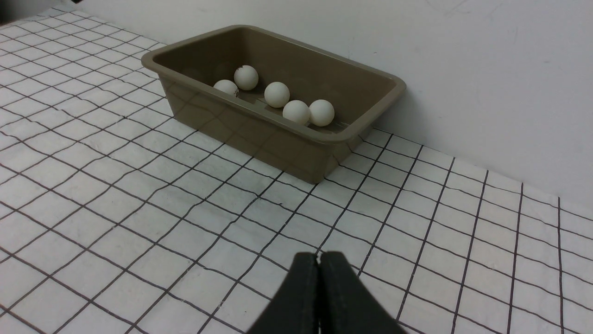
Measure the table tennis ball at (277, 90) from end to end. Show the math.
True size: about 3.9 cm
Opposite edges: (277, 81), (277, 107)
Size in the image = 107 - 81 = 26 px
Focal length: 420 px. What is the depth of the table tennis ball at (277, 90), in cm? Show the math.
Depth = focal length * true size / size in the image = 420 * 3.9 / 26 = 63.0 cm
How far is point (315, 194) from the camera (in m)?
0.510
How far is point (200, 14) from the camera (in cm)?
73.6
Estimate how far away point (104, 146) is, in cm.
52.9
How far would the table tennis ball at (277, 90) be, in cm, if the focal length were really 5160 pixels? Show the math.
Depth = focal length * true size / size in the image = 5160 * 3.9 / 26 = 774.0 cm
